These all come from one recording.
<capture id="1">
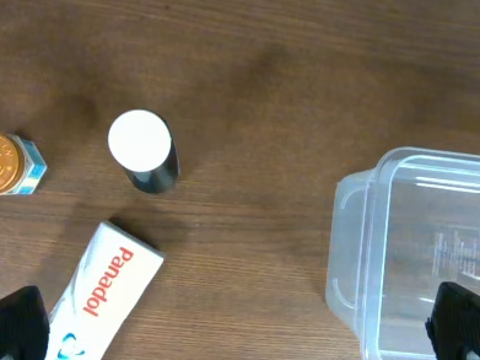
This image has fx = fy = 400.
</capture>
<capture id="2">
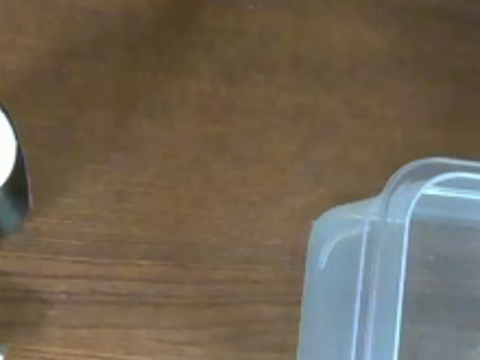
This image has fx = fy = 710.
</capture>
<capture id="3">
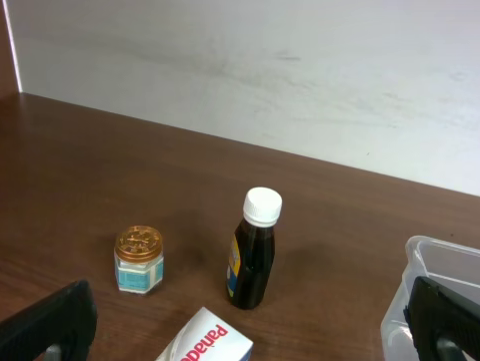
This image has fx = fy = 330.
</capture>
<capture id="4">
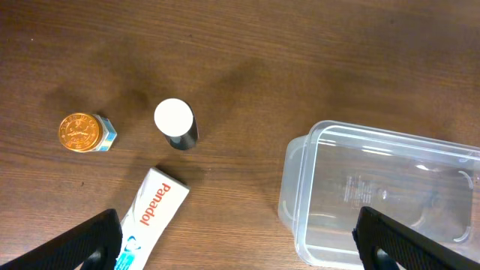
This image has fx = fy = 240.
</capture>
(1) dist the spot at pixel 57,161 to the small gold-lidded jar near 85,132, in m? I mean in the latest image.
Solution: 0.079
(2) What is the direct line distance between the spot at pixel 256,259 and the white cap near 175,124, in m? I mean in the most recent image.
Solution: 0.210
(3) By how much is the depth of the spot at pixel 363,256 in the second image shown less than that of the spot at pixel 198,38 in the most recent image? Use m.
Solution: 0.080
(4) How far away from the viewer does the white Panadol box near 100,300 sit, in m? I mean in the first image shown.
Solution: 0.267
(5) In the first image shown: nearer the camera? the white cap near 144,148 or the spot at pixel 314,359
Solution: white cap near 144,148
